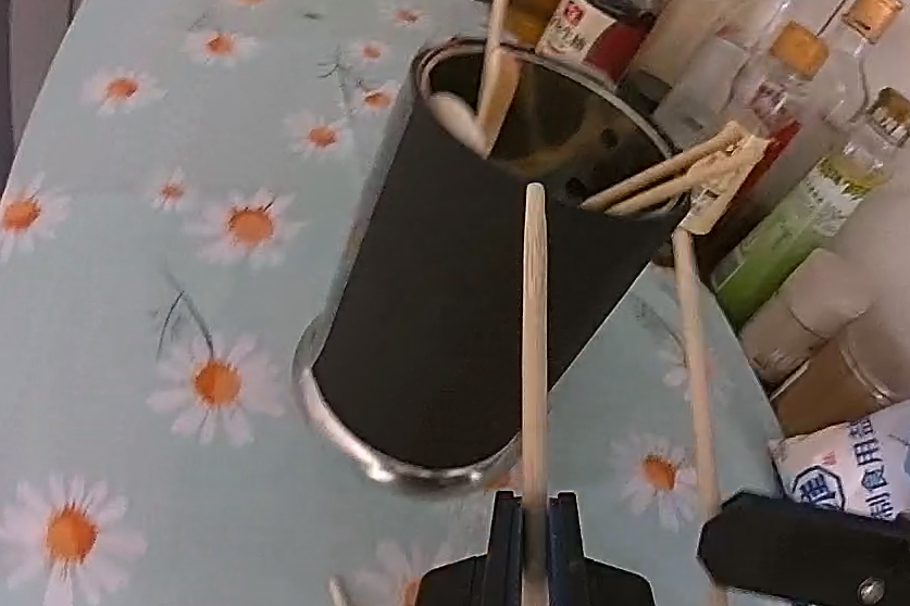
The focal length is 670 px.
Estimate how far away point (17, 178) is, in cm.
28.7
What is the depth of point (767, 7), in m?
0.445
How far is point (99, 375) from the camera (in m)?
0.254
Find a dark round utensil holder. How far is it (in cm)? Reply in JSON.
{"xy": [404, 373], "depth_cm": 24.8}
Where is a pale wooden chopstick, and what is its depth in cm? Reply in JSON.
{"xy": [646, 181], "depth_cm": 23.3}
